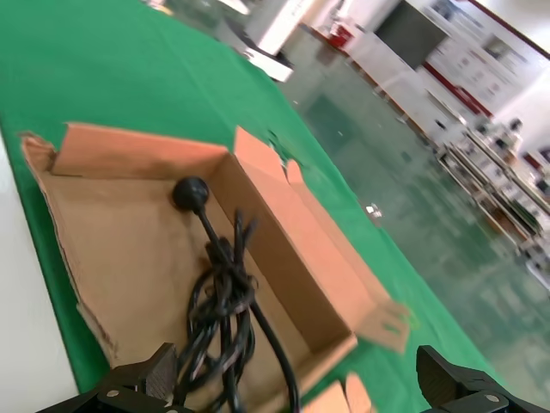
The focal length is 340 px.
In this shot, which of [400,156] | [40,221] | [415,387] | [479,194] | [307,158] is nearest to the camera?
[40,221]

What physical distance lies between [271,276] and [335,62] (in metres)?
6.691

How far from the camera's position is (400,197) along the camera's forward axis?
3.858 meters

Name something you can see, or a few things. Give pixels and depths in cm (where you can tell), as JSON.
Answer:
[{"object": "flared box", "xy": [119, 249], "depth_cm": 26.9}, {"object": "cord", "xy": [221, 292]}]

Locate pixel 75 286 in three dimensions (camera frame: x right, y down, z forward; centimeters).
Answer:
(-11.3, 4.4, 18.7)

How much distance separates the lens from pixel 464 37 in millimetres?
5923

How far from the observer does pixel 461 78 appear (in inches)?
235.88

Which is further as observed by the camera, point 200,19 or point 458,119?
point 458,119

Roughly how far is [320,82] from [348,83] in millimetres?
1280

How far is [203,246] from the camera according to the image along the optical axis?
0.332m

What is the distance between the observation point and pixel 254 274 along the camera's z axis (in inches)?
13.76

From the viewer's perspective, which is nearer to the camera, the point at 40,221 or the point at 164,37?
the point at 40,221

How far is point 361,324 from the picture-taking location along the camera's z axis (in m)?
0.342

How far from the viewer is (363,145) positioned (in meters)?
4.256

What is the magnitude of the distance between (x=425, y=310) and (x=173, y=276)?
0.453m

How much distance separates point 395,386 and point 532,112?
6.697m

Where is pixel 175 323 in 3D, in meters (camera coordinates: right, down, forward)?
(-0.078, 0.088, 0.258)

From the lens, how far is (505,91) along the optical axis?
18.470ft
